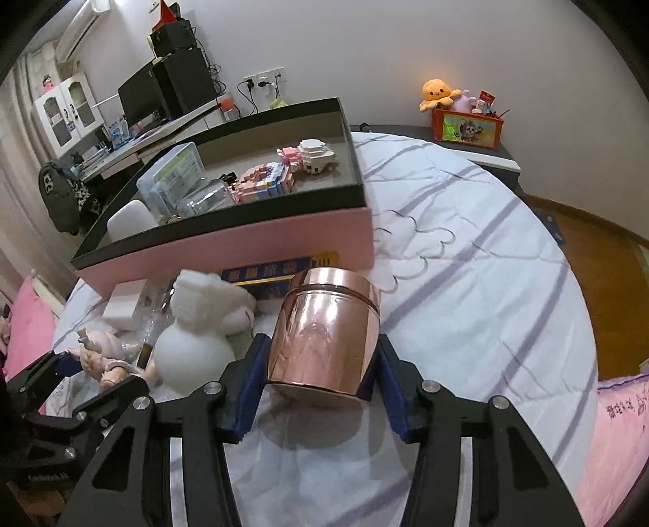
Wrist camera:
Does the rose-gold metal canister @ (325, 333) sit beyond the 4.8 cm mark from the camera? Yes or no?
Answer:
Yes
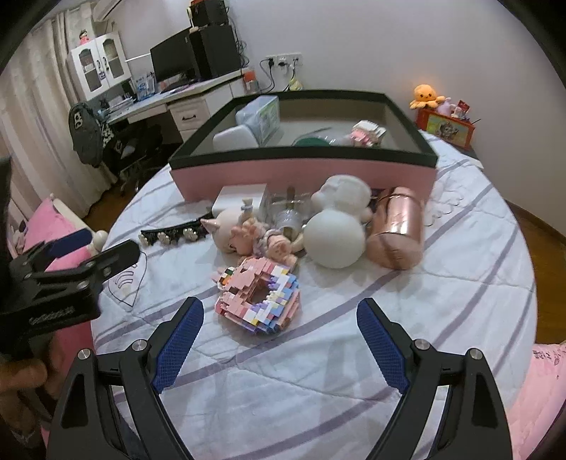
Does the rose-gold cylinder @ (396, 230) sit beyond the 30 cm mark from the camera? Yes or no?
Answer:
No
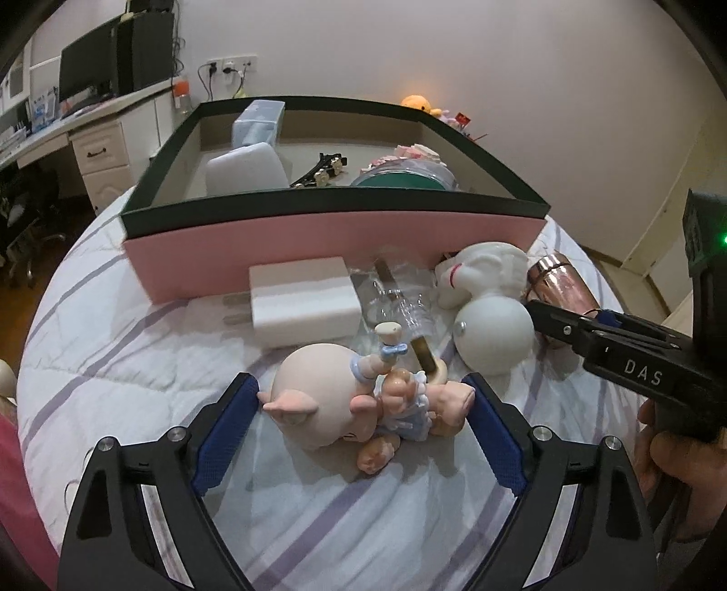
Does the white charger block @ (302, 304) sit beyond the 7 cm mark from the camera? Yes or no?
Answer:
Yes
